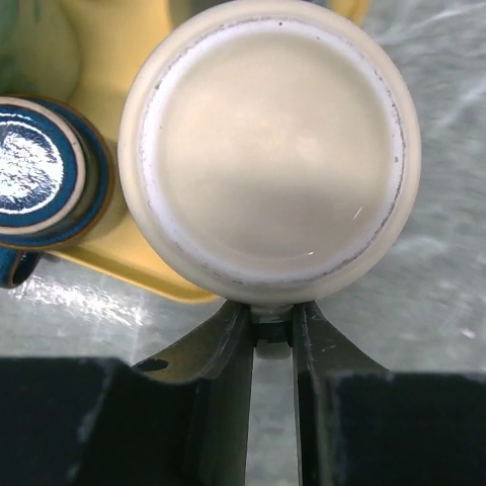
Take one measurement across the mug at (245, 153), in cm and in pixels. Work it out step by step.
Actual span: about 7.8 cm
Edges: (118, 153), (419, 153)
Span in pixels = 419 - 118 = 301 px
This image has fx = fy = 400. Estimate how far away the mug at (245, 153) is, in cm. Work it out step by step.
Distance from the camera = focal length * actual span / span in pixels = 400 * 7.8 / 301 = 10.4 cm
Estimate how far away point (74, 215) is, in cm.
15.4
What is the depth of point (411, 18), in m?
0.257
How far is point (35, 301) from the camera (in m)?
0.227
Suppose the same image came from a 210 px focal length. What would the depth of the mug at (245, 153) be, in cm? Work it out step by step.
Distance from the camera = focal length * actual span / span in pixels = 210 * 7.8 / 301 = 5.4 cm
